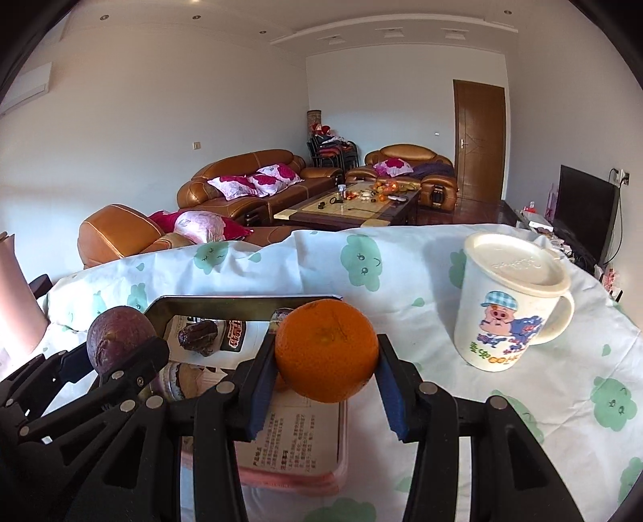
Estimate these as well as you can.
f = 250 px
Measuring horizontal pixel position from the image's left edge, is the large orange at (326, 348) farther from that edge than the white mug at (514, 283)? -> no
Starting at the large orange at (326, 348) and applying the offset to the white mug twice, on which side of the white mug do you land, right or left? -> right
